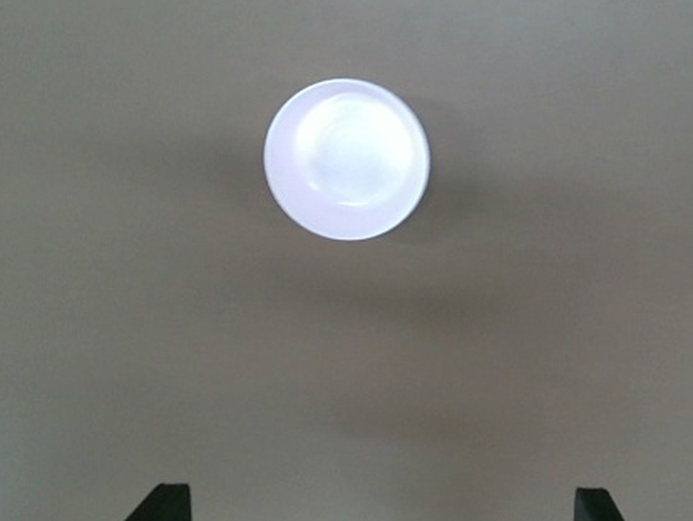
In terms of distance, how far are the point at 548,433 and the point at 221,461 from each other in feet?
1.018

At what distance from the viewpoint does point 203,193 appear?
0.547m

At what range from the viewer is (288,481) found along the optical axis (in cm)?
63.8

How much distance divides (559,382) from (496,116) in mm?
246

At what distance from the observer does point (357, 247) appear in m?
0.547

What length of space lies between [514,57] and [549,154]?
0.081 m

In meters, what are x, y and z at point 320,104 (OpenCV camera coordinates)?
(-0.019, -0.120, 0.507)

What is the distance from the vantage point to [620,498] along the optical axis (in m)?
0.602

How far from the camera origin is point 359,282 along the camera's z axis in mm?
558

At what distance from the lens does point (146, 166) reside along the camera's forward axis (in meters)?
0.545

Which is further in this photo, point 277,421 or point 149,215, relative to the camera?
point 277,421

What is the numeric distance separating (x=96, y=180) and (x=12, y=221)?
0.084 m

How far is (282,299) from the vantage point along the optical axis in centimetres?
57.2

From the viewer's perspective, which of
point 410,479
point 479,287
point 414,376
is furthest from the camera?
point 410,479

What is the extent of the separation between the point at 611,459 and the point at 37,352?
53.6 cm

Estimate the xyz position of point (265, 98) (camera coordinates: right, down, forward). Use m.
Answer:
(-0.062, -0.126, 0.514)

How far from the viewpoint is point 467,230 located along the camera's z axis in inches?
20.90

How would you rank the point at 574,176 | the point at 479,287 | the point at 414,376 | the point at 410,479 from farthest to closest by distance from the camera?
1. the point at 410,479
2. the point at 414,376
3. the point at 479,287
4. the point at 574,176

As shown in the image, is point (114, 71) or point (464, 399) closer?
point (114, 71)

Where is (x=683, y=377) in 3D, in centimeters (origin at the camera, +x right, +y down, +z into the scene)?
(30.4, 10.6, 55.2)

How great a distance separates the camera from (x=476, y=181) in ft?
1.693

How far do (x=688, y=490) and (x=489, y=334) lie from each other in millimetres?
261
